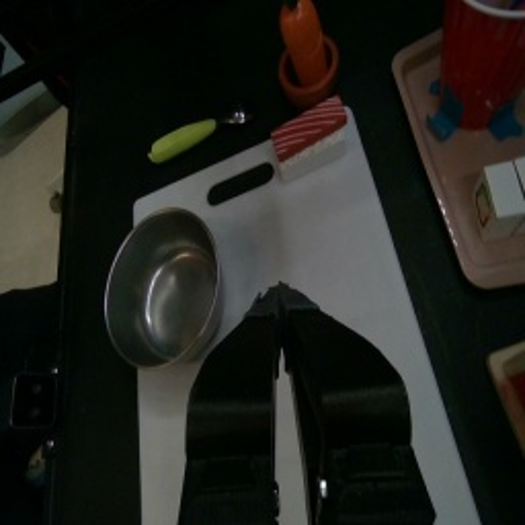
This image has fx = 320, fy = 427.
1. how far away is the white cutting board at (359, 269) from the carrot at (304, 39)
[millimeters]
Just about 176 millimeters.
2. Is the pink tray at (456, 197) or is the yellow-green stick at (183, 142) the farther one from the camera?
The yellow-green stick, I'd say.
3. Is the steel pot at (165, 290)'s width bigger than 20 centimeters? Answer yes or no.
no
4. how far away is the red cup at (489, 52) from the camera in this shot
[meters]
Approximately 0.241 meters.
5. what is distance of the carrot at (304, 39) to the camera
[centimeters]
31.3 centimeters from the camera.
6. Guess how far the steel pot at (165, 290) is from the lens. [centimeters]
The camera is 34.5 centimeters from the steel pot at (165, 290).
